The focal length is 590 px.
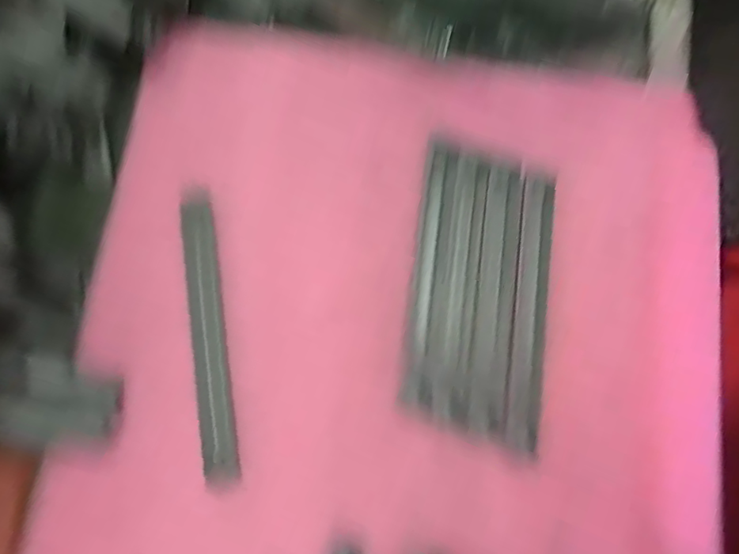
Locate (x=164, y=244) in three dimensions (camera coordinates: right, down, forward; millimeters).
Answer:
(-108, -17, 308)

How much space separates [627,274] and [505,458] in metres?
0.112

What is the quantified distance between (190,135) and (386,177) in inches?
4.28

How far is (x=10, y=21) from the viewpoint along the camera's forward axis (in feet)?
0.942

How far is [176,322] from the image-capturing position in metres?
0.307

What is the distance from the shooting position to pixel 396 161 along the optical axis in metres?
0.325

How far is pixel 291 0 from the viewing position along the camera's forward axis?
33.1cm

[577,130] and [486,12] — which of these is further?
[486,12]

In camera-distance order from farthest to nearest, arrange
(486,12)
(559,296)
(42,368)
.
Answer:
(486,12) → (559,296) → (42,368)

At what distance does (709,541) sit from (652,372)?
0.077 m

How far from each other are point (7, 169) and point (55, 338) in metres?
0.087

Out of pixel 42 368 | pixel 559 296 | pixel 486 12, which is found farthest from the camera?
pixel 486 12

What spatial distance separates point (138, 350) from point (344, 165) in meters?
0.146

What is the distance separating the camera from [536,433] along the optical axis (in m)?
0.287

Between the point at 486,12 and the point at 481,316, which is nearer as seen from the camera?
the point at 481,316

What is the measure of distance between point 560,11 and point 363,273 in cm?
20.0

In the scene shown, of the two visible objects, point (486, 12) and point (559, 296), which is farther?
point (486, 12)

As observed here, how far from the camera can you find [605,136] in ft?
1.033

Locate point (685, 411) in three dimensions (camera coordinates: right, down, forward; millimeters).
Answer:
(152, 64, 281)

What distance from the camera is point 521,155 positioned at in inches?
12.39

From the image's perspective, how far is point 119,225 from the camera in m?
0.311

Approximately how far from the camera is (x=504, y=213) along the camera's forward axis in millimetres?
312

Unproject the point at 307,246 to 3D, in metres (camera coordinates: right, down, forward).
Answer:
(-0.034, -0.017, 0.322)
